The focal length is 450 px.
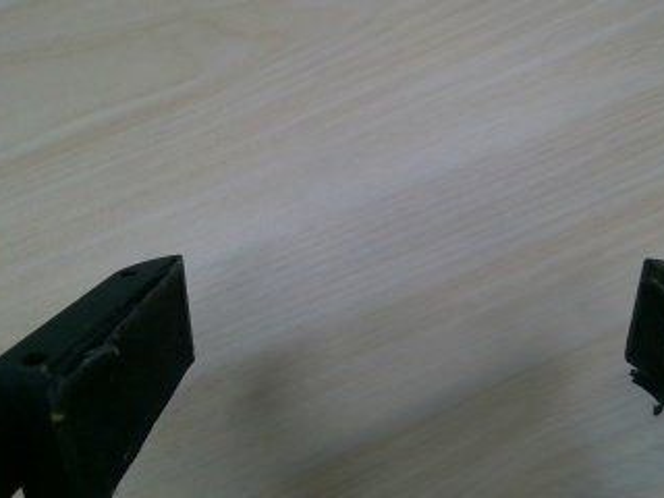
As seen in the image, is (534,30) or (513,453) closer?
(513,453)

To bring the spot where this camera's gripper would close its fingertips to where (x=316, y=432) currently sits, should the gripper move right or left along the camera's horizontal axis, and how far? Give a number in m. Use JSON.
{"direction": "left", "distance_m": 0.022}

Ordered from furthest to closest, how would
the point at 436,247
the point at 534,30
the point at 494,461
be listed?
1. the point at 534,30
2. the point at 436,247
3. the point at 494,461

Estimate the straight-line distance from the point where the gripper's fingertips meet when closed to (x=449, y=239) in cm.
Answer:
2.1

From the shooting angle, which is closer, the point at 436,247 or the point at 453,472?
the point at 453,472

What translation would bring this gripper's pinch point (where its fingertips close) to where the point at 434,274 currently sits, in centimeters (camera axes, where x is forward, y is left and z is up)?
(0.9, -0.9, 0.0)

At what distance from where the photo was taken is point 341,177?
0.442 ft

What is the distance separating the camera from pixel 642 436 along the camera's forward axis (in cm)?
10.0

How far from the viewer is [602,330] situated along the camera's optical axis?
109mm

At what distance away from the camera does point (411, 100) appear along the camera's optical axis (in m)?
0.141

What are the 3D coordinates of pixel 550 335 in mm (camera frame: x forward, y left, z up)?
(111, -56, -22)

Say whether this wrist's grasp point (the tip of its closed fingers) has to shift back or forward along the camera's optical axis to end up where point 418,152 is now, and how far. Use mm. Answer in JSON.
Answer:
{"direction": "forward", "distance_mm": 22}

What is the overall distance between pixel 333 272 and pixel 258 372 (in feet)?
0.107

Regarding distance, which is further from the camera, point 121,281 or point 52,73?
point 52,73

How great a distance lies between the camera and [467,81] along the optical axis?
14.1cm

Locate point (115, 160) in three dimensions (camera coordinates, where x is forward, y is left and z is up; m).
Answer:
(0.146, 0.067, 0.028)

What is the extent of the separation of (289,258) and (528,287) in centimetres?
6.6

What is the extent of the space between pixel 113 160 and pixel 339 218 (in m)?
0.074

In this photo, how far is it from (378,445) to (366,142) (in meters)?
0.085

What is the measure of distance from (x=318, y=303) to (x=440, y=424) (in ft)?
0.143

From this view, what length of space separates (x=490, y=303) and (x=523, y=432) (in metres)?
0.032

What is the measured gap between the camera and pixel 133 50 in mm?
161

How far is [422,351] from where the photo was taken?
114 millimetres

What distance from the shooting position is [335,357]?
4.60 inches

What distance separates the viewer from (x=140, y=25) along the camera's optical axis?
0.165 metres

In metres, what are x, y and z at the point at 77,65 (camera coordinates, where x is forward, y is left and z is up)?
(0.161, 0.087, 0.063)

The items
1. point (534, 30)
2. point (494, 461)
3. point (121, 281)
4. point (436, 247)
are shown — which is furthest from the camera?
point (534, 30)
